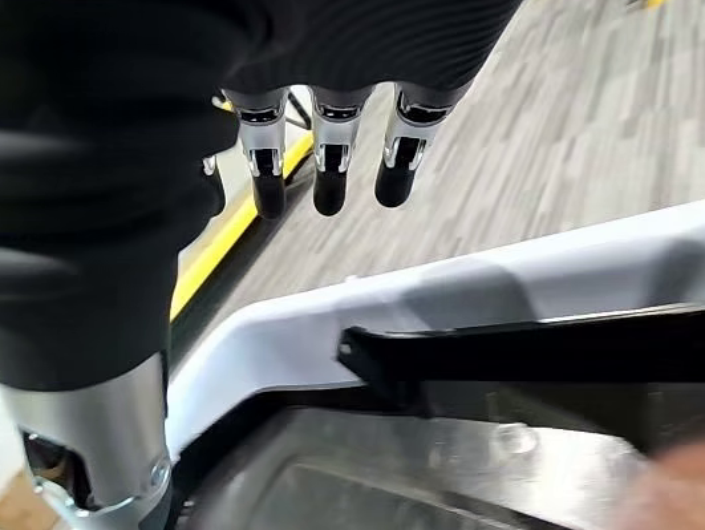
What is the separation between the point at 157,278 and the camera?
61 mm

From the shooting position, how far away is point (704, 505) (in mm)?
126

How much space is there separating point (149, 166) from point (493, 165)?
1.187m

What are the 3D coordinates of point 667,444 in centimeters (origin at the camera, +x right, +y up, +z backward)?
(9.7, -5.6, -14.0)

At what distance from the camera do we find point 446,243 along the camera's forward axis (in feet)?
3.532

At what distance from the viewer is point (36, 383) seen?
6.0 cm

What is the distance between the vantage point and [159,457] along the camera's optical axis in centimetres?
8.1

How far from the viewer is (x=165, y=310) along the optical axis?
0.220ft

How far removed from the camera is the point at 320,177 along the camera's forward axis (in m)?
0.182

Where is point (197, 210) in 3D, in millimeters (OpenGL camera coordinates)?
(-24, 9, -63)

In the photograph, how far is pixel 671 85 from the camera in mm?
964

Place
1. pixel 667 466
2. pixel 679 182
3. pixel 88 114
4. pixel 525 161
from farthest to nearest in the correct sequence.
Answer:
1. pixel 525 161
2. pixel 679 182
3. pixel 667 466
4. pixel 88 114

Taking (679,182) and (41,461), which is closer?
(41,461)

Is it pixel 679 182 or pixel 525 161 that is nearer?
pixel 679 182

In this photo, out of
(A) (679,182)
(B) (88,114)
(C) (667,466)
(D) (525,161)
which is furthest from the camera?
(D) (525,161)

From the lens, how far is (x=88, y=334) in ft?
0.191

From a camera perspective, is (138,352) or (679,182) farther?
(679,182)

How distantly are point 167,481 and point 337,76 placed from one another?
0.093 m

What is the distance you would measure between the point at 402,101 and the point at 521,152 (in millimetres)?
1093

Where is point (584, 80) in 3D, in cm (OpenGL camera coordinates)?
(57.6, 46.2, -113.0)

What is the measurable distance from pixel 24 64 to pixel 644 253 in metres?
0.182

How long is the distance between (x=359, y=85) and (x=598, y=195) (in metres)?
0.954

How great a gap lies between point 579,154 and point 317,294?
3.062 feet
